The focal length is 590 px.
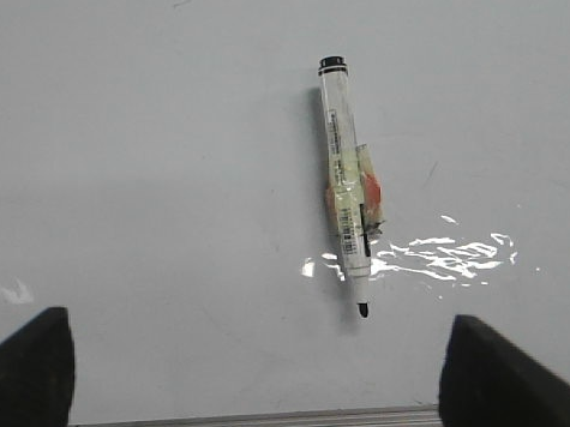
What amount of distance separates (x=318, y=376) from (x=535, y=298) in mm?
126

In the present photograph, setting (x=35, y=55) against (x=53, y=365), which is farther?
(x=35, y=55)

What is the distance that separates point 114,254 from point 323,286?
0.388 ft

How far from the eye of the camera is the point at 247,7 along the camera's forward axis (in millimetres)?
336

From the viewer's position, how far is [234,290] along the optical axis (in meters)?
0.331

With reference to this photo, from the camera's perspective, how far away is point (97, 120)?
333mm

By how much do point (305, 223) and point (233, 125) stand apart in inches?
2.73

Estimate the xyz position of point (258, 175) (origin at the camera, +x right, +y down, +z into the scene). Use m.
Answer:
(-0.015, -0.021, 0.333)

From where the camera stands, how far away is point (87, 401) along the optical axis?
32.9cm

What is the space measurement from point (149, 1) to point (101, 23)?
3.0cm

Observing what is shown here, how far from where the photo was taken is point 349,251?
309 millimetres

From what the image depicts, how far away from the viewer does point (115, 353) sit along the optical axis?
0.329m

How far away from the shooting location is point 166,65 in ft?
1.098

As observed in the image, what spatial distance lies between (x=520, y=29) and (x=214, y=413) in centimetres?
27.3

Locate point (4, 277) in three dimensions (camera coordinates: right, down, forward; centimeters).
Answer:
(-15.7, 3.6, 33.0)

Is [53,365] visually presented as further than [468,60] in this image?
No

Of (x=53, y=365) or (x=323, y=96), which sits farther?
(x=323, y=96)

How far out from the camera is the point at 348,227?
1.012ft

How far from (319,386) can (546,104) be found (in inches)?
7.90

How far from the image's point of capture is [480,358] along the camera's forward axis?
0.101 metres

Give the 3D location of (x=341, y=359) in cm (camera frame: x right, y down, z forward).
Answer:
(3.1, 8.0, 33.1)
